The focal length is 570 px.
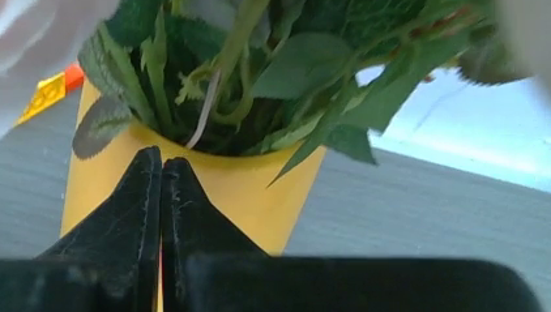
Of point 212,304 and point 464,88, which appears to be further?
point 464,88

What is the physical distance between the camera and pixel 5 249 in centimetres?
41.0

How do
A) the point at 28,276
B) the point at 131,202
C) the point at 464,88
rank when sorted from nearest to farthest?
the point at 28,276, the point at 131,202, the point at 464,88

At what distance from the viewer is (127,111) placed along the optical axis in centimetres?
16.4

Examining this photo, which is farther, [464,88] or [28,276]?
[464,88]

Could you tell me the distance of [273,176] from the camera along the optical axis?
0.18m

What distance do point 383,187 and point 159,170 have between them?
17.62 inches

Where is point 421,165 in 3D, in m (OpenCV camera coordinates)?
(0.139, 0.007, 0.593)

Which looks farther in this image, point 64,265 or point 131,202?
point 131,202

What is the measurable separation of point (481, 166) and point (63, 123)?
419 mm

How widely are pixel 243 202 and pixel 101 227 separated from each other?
0.310 feet

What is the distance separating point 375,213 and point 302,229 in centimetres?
7.5

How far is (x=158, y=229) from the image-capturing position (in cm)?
9.6

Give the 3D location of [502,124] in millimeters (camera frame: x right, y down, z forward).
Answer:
(216, -32, 596)

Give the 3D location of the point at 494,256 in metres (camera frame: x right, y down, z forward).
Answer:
(0.187, 0.086, 0.544)

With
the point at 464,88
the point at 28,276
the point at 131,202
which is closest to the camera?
the point at 28,276

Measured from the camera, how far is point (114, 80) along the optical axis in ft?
0.51

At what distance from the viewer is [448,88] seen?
0.57 metres

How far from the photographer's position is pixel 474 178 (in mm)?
603

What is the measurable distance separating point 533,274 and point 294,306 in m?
0.56

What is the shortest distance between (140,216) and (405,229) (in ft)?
1.50

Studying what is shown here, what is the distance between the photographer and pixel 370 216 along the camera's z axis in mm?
532

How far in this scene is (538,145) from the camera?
2.016 feet
